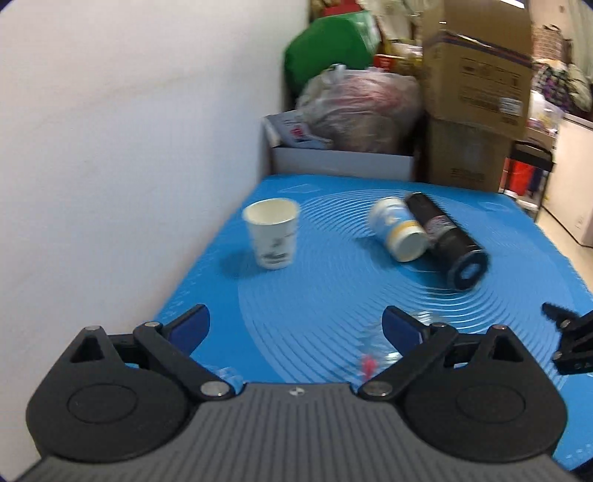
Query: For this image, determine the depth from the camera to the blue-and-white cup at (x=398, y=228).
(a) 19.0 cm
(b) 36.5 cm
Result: (b)
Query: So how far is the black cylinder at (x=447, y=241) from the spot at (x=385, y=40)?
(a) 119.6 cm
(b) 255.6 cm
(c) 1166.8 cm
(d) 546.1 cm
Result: (a)
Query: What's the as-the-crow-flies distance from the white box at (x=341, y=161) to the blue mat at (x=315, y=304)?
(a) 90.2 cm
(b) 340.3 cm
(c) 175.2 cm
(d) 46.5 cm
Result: (d)
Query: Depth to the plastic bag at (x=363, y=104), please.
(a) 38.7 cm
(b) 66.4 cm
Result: (b)
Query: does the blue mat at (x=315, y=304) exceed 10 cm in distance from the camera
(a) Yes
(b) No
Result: (a)
